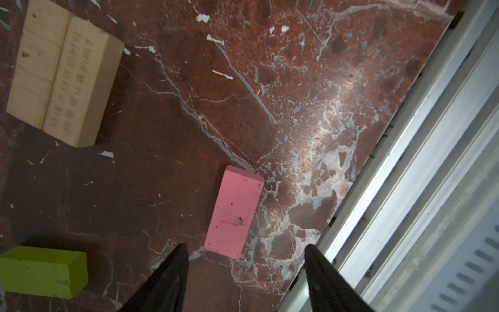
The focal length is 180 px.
Operator: If a person has spotted the lime-green bar at column 47, row 272, is looking leftward in the picture the right advice for finding the pink bar at column 241, row 186?
Robot: no
Operator: In OpenGL-style texture coordinates with v = 0 at the bottom of the image, which has the greater v, the pink bar at column 241, row 186 or the lime-green bar at column 47, row 272?
Robot: the pink bar
Operator: Is pulling the lime-green bar at column 47, row 272 to the left in the photo a way to move it away from the pink bar at column 241, row 186?
Robot: yes
